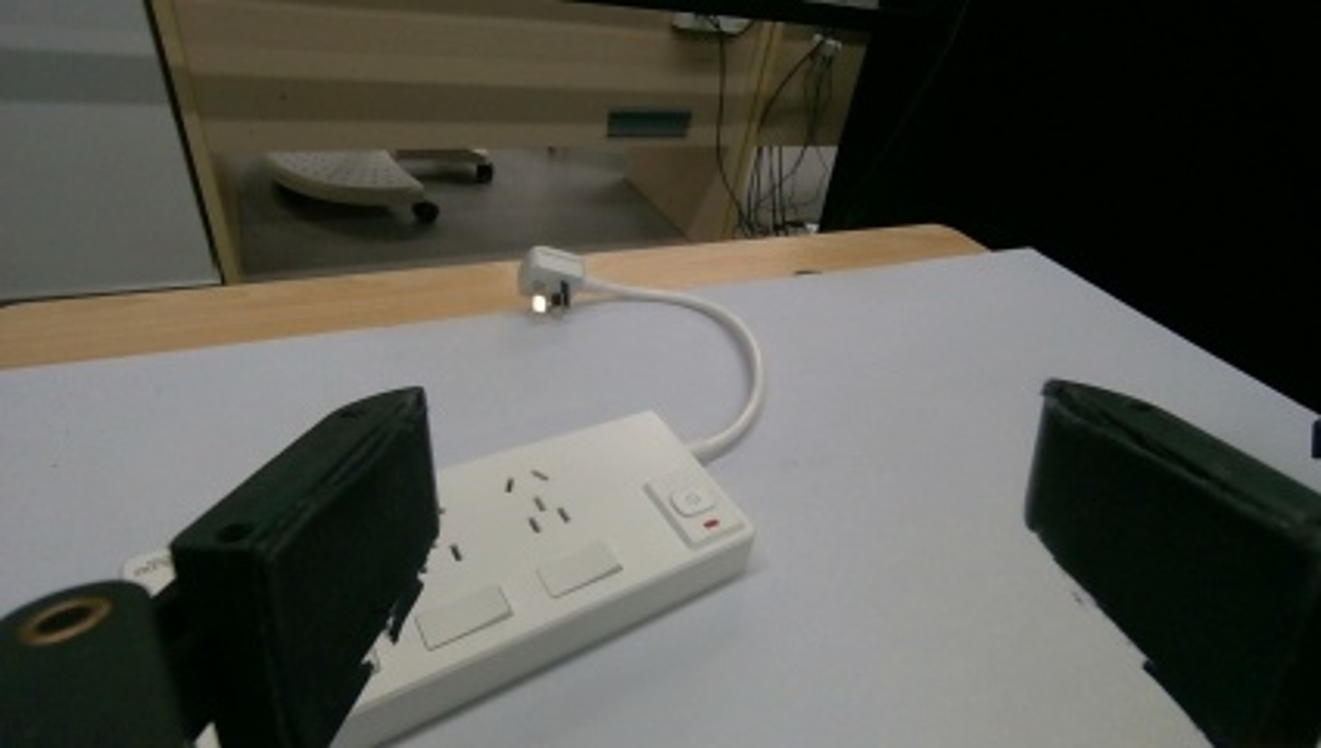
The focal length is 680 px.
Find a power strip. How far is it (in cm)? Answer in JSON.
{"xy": [546, 546], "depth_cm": 25.9}
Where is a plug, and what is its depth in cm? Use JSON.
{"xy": [549, 282], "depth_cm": 42.0}
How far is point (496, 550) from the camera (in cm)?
25.3
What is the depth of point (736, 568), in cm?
28.9
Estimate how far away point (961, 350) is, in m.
0.48
